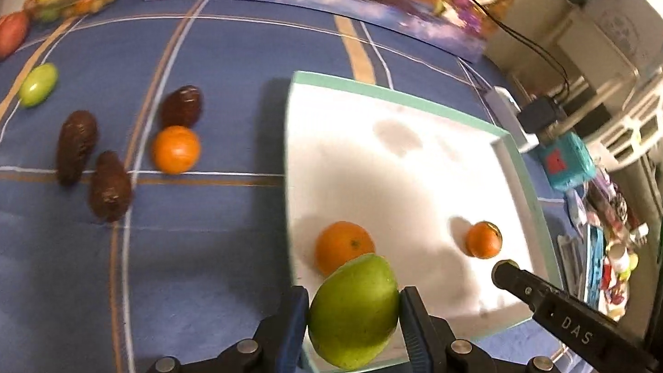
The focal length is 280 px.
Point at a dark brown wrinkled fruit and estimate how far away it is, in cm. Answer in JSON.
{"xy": [110, 197], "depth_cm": 12.9}
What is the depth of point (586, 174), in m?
0.34
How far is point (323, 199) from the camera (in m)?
0.22
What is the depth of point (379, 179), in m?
0.24
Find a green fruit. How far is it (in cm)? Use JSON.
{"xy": [354, 309], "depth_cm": 10.3}
